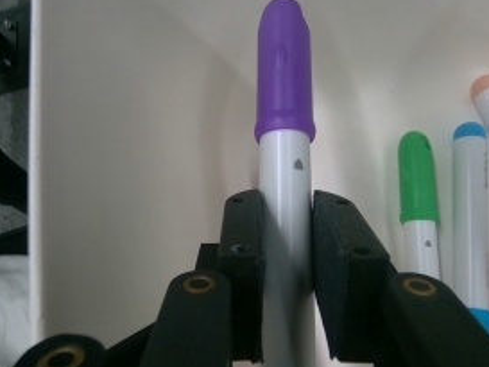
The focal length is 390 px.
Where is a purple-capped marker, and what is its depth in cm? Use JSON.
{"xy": [285, 95], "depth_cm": 10.4}
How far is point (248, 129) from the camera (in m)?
0.208
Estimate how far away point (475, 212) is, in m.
0.175
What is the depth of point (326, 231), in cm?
8.5
